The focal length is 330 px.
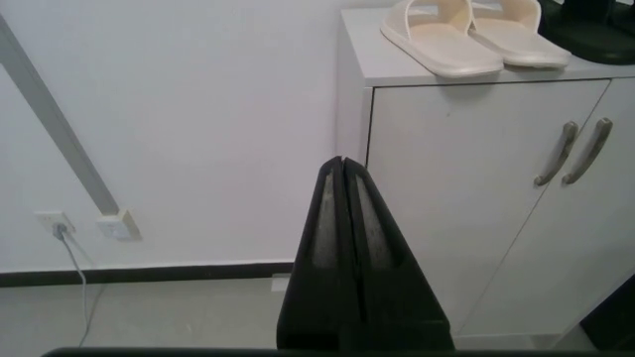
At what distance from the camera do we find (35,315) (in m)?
0.803

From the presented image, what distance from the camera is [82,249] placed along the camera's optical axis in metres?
0.776

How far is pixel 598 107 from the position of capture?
1.038 ft

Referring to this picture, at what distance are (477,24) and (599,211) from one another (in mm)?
296

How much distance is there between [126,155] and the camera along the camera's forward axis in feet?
2.007

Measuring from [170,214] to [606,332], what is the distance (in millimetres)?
1014

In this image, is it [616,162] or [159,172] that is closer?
[616,162]

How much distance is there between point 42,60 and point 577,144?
0.736 m

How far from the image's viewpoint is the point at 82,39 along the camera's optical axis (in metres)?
0.483

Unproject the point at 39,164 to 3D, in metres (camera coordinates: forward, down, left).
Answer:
(0.616, -0.035, 0.525)

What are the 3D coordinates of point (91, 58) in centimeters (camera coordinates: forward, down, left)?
(49.9, -19.3, 34.4)

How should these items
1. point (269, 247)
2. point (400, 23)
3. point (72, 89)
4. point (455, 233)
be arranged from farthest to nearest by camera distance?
point (269, 247)
point (72, 89)
point (455, 233)
point (400, 23)

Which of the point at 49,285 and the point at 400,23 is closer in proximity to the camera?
the point at 400,23

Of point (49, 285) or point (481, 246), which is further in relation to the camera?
point (49, 285)

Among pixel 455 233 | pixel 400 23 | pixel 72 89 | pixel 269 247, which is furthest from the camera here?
pixel 269 247

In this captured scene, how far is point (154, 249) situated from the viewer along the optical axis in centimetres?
78.6

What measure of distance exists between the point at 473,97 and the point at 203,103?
42.6cm

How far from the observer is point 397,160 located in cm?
33.9

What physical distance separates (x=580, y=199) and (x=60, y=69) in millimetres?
769

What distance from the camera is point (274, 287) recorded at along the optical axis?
0.850 meters

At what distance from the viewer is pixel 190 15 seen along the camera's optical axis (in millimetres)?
470

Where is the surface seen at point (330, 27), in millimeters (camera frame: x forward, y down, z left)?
(484, -232, -24)

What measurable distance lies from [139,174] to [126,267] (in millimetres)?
324
